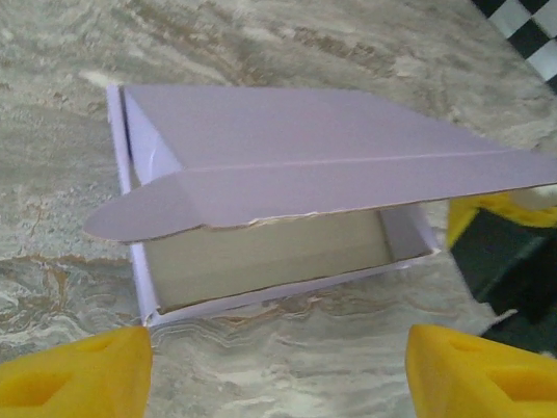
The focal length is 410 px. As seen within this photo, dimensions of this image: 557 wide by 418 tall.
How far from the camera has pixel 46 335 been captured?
213mm

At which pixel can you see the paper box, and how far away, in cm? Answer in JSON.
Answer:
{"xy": [267, 259], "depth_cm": 28.2}

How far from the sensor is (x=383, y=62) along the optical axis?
43.2cm

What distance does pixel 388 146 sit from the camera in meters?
0.194

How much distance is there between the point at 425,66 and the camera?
0.460 m

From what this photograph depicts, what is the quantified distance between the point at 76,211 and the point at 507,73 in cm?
53.8

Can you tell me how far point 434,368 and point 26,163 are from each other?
256 millimetres

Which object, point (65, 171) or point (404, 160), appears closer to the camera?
point (404, 160)

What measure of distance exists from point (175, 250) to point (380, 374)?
16.0 cm

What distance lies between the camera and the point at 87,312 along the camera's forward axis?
0.225m

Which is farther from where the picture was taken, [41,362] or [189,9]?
[189,9]

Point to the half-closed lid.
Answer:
(350, 149)

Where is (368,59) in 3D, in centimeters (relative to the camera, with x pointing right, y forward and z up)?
(9.4, 42.4, 15.7)

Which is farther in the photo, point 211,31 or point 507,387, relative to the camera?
point 211,31

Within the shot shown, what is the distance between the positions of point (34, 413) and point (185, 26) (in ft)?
1.132

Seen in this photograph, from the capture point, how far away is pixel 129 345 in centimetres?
8.2

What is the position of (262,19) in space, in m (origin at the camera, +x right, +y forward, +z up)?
(-0.016, 0.387, 0.183)

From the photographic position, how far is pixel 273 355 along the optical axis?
256 millimetres

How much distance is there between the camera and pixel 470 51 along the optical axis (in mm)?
514
